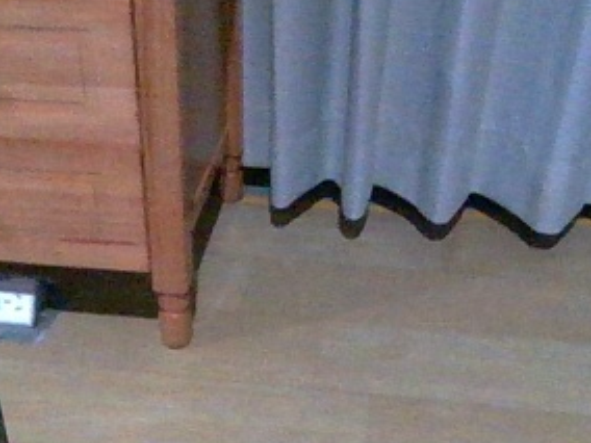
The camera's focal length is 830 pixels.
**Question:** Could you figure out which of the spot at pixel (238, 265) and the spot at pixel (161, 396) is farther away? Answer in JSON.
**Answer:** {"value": "spot at pixel (238, 265)"}

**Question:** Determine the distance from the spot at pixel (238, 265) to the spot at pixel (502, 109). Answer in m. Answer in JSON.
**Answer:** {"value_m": 0.394}

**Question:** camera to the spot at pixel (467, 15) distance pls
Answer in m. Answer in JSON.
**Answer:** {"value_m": 0.955}

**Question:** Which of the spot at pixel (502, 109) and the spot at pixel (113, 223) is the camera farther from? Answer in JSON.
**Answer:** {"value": "spot at pixel (502, 109)"}

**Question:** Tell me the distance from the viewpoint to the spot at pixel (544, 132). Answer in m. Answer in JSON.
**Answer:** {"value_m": 1.048}

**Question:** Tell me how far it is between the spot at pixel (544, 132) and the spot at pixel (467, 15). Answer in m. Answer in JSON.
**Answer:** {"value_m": 0.193}

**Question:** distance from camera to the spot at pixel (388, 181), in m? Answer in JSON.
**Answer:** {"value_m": 1.119}

